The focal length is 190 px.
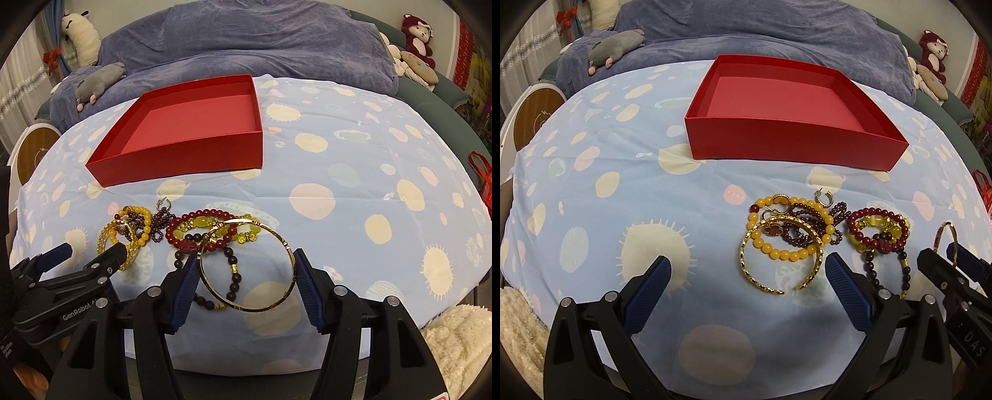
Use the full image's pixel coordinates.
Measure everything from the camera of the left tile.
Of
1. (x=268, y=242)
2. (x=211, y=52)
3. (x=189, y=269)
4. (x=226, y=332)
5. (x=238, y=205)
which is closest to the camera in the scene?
(x=189, y=269)

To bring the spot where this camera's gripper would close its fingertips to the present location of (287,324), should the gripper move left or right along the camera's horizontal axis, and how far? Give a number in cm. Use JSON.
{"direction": "right", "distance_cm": 3.0}

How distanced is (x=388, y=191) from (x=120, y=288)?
1.044 ft

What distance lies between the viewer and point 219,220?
18.0 cm

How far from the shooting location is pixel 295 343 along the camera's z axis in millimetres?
114

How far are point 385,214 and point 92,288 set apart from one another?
0.265 meters

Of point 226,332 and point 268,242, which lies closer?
point 226,332

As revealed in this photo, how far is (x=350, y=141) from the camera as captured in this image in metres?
0.247

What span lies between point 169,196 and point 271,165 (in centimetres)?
12.3

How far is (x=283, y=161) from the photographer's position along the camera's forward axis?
0.225 meters

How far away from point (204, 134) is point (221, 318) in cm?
24.4

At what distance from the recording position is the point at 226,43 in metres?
0.875

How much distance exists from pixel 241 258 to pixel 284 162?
12.7 centimetres

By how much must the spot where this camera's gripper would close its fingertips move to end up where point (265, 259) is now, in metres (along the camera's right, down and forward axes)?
(0.014, 0.008, 0.029)

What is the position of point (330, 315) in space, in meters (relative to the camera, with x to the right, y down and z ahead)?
(0.036, 0.046, 0.066)

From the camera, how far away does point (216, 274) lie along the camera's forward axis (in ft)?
0.504

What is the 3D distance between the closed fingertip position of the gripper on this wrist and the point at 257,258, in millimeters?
32

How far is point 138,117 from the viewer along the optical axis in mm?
313

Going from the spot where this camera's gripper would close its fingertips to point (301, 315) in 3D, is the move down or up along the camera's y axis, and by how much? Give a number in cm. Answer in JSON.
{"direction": "down", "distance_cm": 4.8}

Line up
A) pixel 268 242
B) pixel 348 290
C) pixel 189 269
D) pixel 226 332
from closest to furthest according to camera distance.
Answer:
pixel 348 290
pixel 189 269
pixel 226 332
pixel 268 242

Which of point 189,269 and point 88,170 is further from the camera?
point 88,170

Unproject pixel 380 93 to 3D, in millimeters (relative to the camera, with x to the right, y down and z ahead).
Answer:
(771, -655, 744)

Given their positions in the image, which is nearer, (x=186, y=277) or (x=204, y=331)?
(x=186, y=277)

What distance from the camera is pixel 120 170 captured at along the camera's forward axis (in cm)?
20.3

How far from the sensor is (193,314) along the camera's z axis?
0.133 metres

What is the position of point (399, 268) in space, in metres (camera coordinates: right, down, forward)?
(0.151, 0.061, 0.136)

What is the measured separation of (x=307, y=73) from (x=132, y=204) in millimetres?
946
